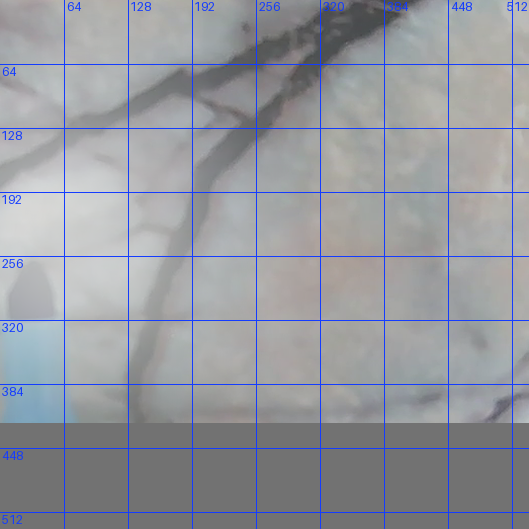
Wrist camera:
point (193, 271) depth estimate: 90 mm
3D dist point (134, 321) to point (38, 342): 16 mm
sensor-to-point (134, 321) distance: 88 mm
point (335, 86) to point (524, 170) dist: 35 mm
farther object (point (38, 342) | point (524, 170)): point (524, 170)
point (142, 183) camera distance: 89 mm
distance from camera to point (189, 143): 90 mm
